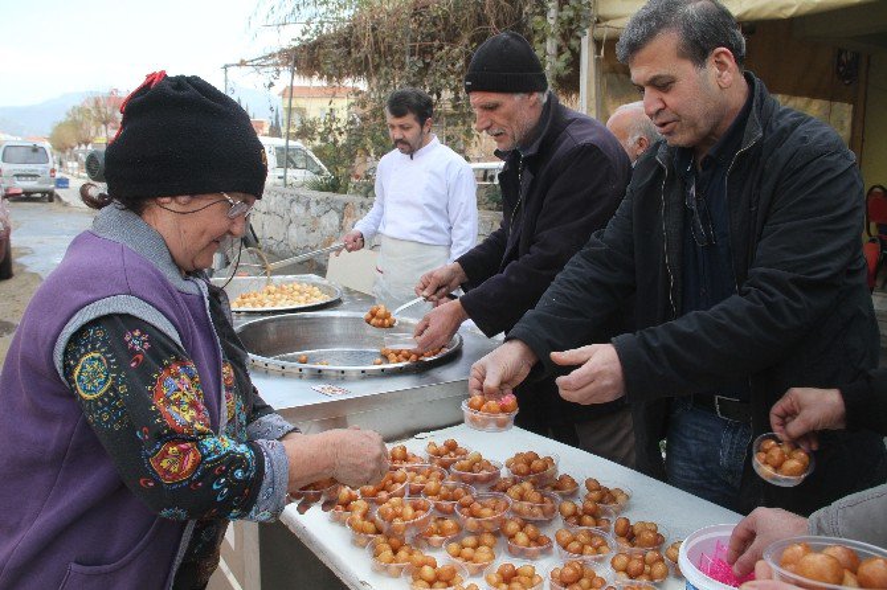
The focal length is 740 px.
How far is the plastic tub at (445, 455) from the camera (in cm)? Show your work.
Edge pixels: (426, 452), (470, 452)
Actual size ≈ 12.5 cm
Size in the image = 470 − 426 = 44 px
Distance = focal length × actual size / size in the image = 740 × 12.5 / 44 = 210.2 cm
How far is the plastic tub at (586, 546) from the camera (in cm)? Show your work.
Edge pixels: (554, 544), (611, 547)
Actual size ≈ 13.0 cm
Size in the image = √((611 − 554)² + (547 − 544)²) = 57 px
Distance = focal length × actual size / size in the image = 740 × 13.0 / 57 = 168.8 cm
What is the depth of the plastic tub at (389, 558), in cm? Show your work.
Edge pixels: (370, 550), (414, 550)
Actual size ≈ 9.6 cm
Size in the image = 414 − 370 = 44 px
Distance = focal length × actual size / size in the image = 740 × 9.6 / 44 = 161.5 cm
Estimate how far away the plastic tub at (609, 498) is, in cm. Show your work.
Edge pixels: (583, 485), (629, 501)
Actual size ≈ 12.4 cm
Size in the image = √((629 − 583)² + (501 − 485)²) = 49 px
Distance = focal length × actual size / size in the image = 740 × 12.4 / 49 = 187.3 cm
